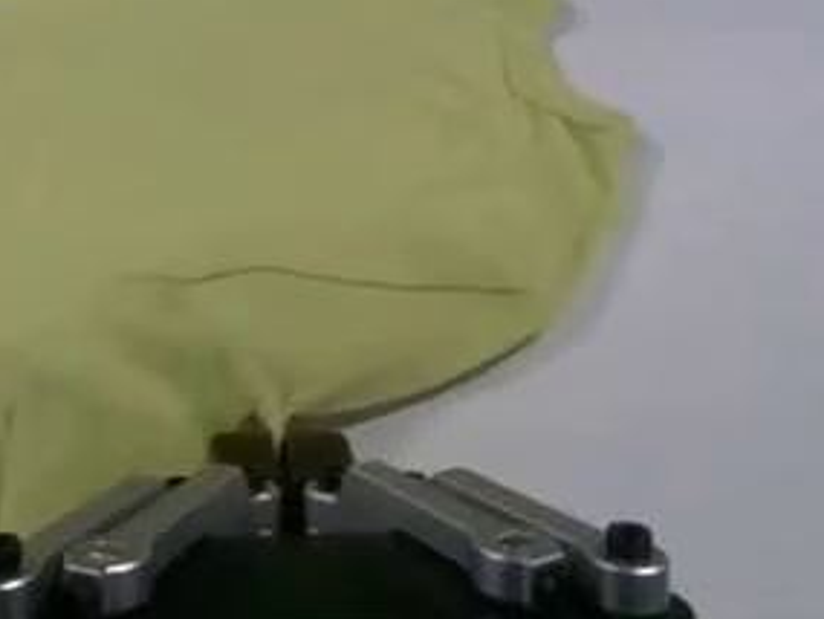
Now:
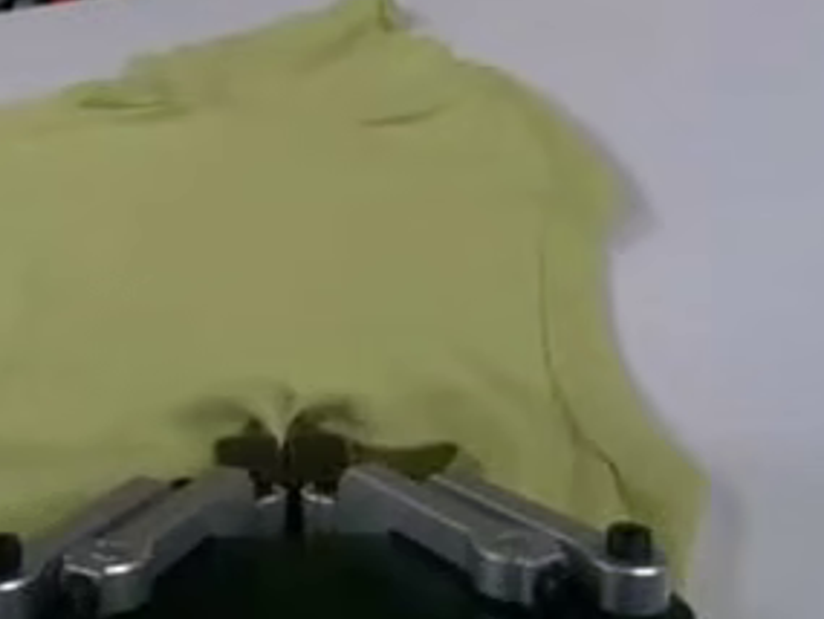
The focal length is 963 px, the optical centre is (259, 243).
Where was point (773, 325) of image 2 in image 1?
[700, 169]
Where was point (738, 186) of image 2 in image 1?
[666, 78]
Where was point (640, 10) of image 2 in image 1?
out of view
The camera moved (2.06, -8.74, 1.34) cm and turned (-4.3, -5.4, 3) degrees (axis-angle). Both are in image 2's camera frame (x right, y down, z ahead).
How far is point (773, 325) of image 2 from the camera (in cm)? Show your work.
Same point in image 1: (700, 169)
Lens distortion: small
With the camera's turn undone = (700, 169) rotated by (4.3, 5.4, -3) degrees = (813, 63)
Disparity in y = 63 - 325 = -262 px
Pixels from centre = 63 - 243 = -180 px
Depth = (focal length * move down - pixels from centre * move ahead) / disparity = (963 * (-8.74) - (-180) * 1.34) / (-262) = (-8416.62 - (-241.2)) / (-262) = -8175.42 / (-262) = 31.2 cm
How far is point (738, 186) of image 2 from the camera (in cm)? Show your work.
Same point in image 1: (666, 78)
Lens distortion: small
With the camera's turn undone = (666, 78) rotated by (4.3, 5.4, -3) degrees = (774, -32)
Disparity in y = -32 - 186 = -218 px
Pixels from centre = -32 - 243 = -275 px
Depth = (focal length * move down - pixels from centre * move ahead) / disparity = (963 * (-8.74) - (-275) * 1.34) / (-218) = (-8416.62 - (-368.5)) / (-218) = -8048.12 / (-218) = 36.9 cm
